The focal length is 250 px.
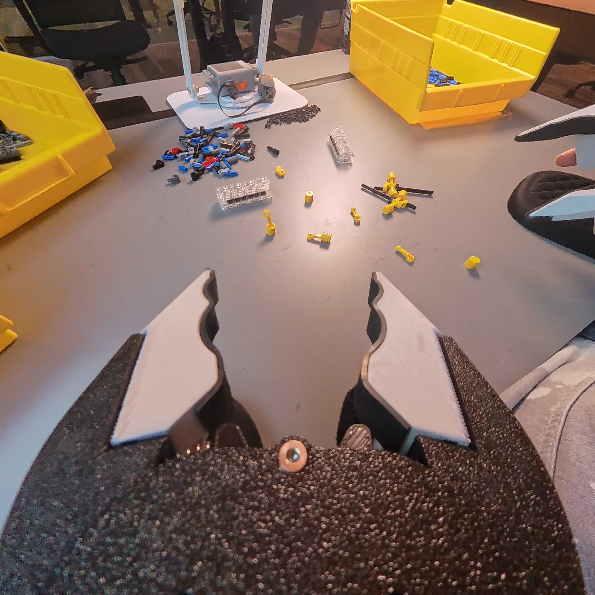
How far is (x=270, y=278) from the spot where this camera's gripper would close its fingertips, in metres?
0.098

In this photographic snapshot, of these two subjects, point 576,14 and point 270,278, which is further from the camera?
point 576,14

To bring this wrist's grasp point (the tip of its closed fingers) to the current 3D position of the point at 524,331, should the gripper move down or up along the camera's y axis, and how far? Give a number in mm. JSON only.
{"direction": "down", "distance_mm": 44}

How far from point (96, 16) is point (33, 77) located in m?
2.125

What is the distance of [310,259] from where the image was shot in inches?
10.27

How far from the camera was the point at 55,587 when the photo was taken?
0.038 m

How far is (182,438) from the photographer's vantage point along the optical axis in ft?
0.202

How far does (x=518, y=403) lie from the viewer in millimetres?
185

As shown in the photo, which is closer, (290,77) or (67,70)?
(67,70)

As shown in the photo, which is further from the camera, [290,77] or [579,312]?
[290,77]

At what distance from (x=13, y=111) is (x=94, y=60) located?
5.370 feet

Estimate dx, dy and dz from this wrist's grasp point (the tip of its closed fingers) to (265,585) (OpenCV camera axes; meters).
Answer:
(-0.005, 0.057, -0.116)

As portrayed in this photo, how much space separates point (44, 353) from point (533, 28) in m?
0.756

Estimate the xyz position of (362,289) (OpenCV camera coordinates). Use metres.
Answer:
(0.063, -0.008, 0.241)

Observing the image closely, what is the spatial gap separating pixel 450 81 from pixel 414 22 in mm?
149

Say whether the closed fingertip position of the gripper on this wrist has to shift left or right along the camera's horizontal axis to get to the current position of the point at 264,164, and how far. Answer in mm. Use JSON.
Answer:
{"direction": "left", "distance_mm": 47}

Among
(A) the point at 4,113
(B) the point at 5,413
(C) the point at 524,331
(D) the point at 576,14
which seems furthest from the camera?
(D) the point at 576,14

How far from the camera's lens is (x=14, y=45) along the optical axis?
2436 mm

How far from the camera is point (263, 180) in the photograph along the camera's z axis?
11.96 inches

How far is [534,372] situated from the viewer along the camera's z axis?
0.646ft

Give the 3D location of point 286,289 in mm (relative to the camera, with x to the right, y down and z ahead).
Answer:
(-11, -7, 240)

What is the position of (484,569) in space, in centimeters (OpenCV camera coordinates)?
(2.9, 4.2, 3.9)

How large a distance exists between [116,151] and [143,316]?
0.301 metres

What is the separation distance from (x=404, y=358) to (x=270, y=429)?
13.1 centimetres

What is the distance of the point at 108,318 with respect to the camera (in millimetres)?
220

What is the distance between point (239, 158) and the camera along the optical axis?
36.1 centimetres

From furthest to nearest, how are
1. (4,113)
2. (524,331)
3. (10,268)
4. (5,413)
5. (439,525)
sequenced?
(4,113), (10,268), (524,331), (5,413), (439,525)
